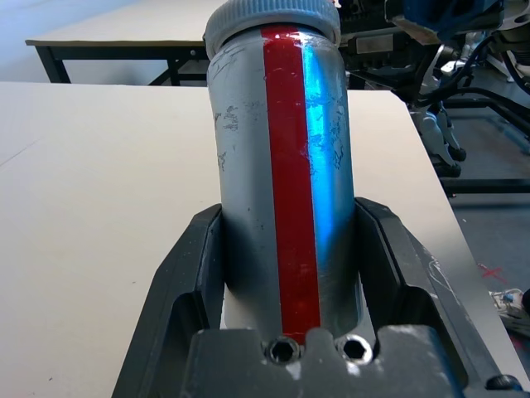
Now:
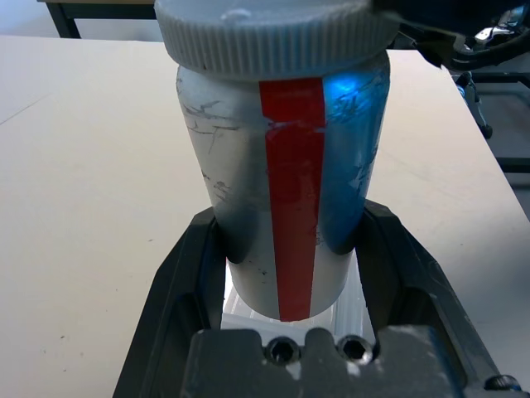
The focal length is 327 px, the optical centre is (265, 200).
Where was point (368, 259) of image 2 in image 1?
on the gripper
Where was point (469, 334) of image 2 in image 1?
on the gripper
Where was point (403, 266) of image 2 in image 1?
on the gripper
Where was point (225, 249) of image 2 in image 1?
on the gripper
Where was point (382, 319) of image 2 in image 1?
on the gripper
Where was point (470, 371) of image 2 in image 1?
on the gripper
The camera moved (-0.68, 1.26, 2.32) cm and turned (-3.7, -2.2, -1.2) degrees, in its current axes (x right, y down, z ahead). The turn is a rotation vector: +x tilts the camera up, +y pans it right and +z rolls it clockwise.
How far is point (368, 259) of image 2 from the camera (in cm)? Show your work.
Same point in image 1: it moves with the camera, so can't triangulate
Depth by eye ≈ 9.9 cm
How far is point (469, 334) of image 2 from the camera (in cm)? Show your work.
Same point in image 1: it moves with the camera, so can't triangulate
Depth by eye ≈ 6.4 cm
